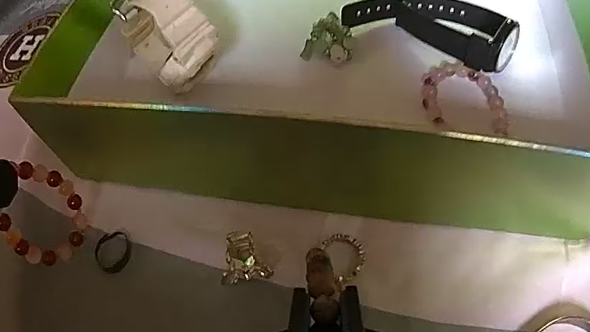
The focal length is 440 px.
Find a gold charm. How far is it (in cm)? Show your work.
Pixel: (247, 257)
Endpoints: (247, 232), (247, 281)
Size in pixels = 281 - 232 = 49 px
Real size ~ 2.3 cm
Depth = focal length * real size / size in pixels = 440 * 2.3 / 49 = 20.7 cm
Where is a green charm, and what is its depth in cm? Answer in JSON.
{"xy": [329, 44], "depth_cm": 25.0}
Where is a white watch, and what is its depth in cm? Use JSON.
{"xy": [175, 44], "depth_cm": 20.5}
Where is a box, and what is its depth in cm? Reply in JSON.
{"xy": [333, 167], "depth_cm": 17.0}
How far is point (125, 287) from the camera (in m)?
0.195
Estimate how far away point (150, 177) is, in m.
0.204
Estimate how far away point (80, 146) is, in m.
0.188
